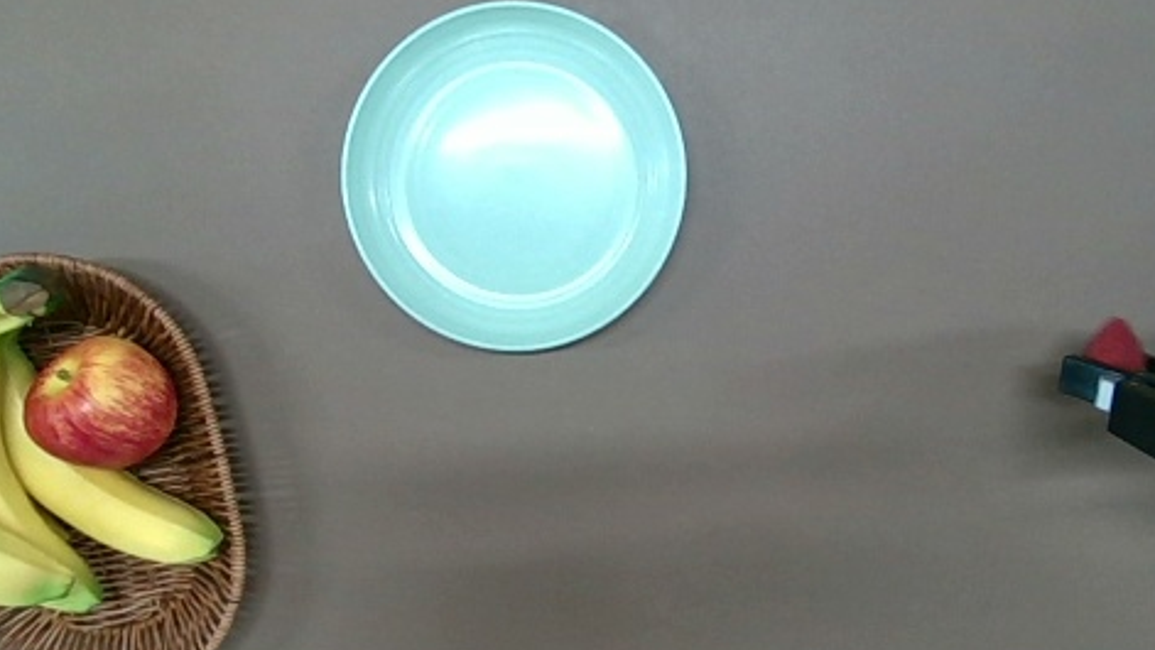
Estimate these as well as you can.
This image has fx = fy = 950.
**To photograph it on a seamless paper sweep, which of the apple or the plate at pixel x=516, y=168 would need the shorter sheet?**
the apple

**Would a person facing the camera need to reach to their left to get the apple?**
no

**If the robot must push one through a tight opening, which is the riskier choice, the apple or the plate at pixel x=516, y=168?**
the plate

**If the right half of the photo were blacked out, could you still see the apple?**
yes

